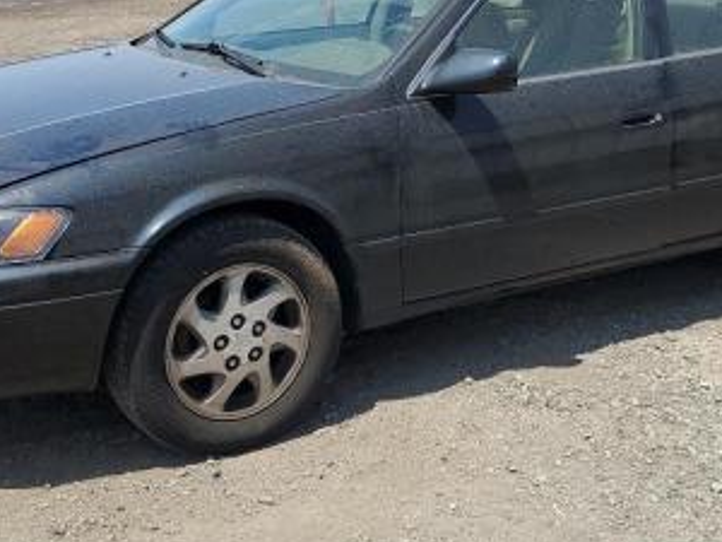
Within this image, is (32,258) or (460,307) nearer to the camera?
(32,258)

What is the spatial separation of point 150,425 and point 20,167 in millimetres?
848

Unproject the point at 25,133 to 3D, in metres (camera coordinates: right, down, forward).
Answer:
(-1.01, -0.42, 3.66)

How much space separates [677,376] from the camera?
441 cm

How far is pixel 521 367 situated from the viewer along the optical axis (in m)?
4.46

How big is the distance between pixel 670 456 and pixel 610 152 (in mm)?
1154

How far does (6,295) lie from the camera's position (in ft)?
10.9

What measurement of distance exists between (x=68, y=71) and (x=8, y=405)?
4.05 feet

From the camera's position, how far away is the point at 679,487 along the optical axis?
12.0 feet

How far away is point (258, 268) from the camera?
3698 millimetres

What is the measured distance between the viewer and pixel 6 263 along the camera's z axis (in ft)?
11.0

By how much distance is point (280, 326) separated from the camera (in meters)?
3.80

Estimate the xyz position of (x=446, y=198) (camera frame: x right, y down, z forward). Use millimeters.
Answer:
(284, -241, 4024)

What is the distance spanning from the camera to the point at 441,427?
3996 mm

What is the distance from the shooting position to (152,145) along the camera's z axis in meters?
3.56

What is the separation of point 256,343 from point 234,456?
362mm

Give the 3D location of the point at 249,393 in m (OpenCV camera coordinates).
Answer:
(-0.35, 0.38, 3.83)

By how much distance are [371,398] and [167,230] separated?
3.53ft

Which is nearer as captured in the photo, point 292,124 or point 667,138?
point 292,124

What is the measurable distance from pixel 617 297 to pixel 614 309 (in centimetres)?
17
